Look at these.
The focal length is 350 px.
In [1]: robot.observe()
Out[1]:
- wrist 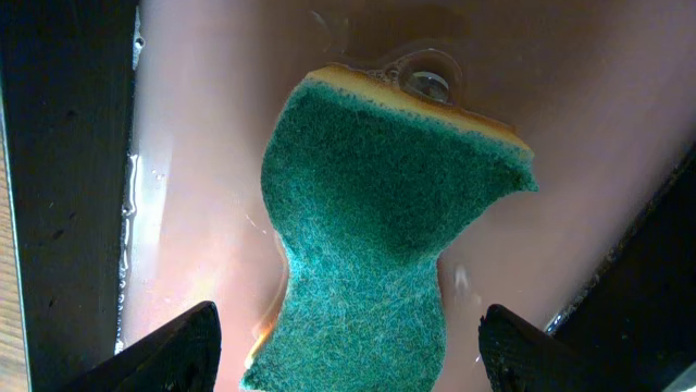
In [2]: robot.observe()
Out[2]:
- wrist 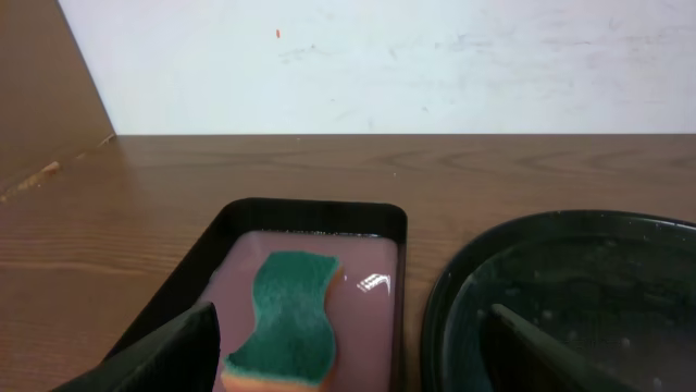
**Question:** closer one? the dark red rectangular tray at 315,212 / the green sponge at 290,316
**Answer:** I'd say the green sponge.

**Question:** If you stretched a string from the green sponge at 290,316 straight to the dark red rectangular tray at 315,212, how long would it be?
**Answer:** Best guess: 13.1 centimetres.

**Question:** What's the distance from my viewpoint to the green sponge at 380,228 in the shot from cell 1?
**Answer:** Somewhere near 10.0 centimetres.

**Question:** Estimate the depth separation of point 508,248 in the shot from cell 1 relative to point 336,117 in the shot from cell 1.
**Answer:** 3.9 centimetres, approximately.

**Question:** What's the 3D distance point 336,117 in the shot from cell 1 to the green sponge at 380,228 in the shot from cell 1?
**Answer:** Roughly 3.3 centimetres in a straight line.

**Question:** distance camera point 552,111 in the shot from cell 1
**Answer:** Estimated at 10.7 centimetres.

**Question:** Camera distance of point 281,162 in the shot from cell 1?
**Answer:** Maybe 9.6 centimetres.

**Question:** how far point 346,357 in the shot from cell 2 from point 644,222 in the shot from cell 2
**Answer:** I'd say 31.7 centimetres.

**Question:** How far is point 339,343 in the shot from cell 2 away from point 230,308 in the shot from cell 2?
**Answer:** Roughly 10.3 centimetres in a straight line.

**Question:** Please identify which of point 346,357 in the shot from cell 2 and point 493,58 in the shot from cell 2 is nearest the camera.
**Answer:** Point 346,357 in the shot from cell 2 is closer to the camera.

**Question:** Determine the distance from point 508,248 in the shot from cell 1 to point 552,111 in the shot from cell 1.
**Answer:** I get 5.0 centimetres.

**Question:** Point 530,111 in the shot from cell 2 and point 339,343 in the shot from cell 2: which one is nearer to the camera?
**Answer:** Point 339,343 in the shot from cell 2 is closest.

